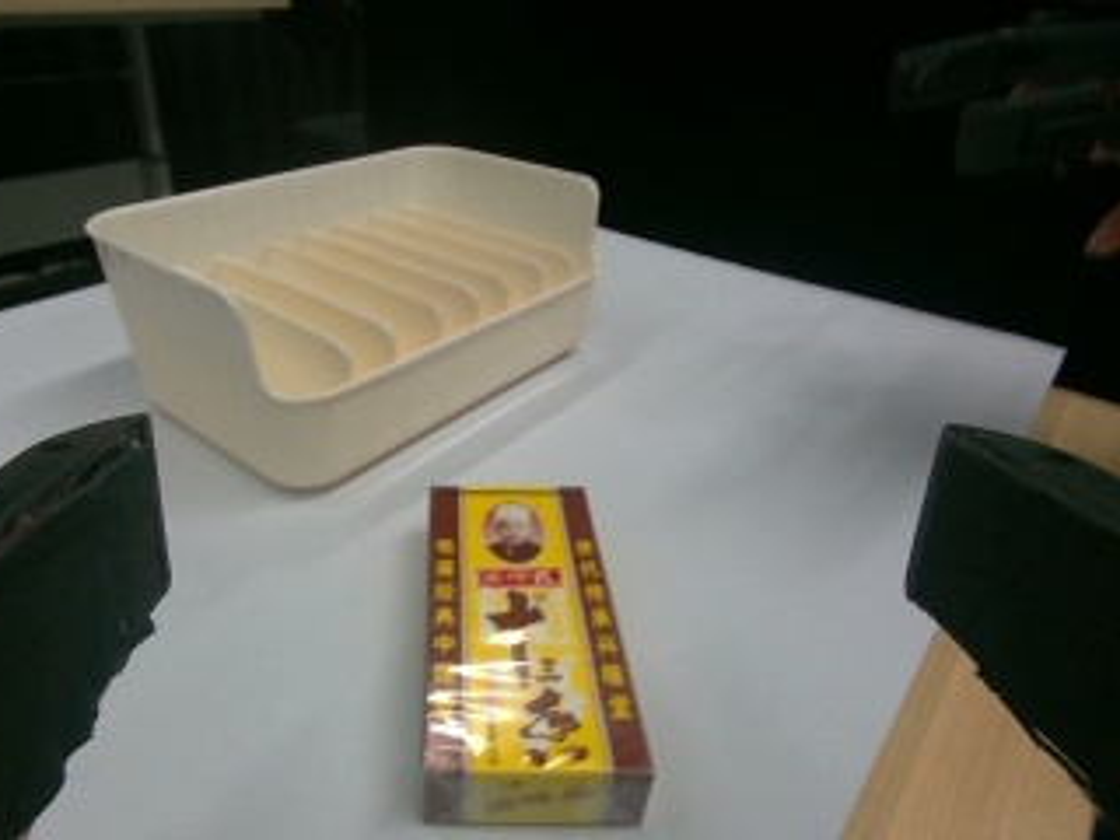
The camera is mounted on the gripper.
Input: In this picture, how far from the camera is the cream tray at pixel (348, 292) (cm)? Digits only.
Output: 36.7
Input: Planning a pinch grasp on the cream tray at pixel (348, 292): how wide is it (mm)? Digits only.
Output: 242
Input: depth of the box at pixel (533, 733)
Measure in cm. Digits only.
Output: 19.8
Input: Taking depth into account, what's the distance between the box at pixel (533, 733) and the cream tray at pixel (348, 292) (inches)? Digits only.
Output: 9.2
